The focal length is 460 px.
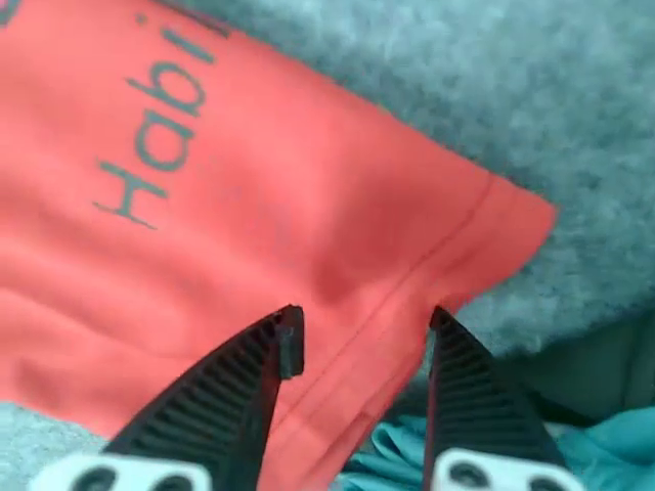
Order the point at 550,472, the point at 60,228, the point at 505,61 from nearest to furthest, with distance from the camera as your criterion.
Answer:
the point at 550,472 → the point at 505,61 → the point at 60,228

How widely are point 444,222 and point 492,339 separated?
0.176 ft

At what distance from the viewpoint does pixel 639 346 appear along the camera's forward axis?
12.8 cm

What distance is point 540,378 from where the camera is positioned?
142mm

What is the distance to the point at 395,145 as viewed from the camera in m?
0.110

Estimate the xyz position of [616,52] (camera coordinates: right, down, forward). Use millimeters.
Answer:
(64, -42, 102)

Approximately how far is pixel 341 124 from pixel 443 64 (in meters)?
0.027

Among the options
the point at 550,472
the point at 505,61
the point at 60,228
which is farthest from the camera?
the point at 60,228

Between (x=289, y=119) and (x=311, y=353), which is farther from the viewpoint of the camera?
(x=311, y=353)

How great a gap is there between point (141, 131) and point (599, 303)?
0.137 meters

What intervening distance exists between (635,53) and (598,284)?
0.209ft

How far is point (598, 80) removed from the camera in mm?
105

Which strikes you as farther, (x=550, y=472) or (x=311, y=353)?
(x=311, y=353)

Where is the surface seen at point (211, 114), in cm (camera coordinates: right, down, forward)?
(-2.7, -3.1, 11.4)

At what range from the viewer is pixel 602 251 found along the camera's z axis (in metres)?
0.128

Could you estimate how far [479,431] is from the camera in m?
0.084

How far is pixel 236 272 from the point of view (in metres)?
0.134

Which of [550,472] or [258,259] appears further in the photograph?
[258,259]

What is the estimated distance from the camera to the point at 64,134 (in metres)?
0.120

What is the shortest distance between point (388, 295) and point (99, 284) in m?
0.086

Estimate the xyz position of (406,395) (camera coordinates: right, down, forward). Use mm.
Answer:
(29, 54, 163)

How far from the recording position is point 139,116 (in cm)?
11.6

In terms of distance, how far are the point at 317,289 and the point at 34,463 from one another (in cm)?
17.4
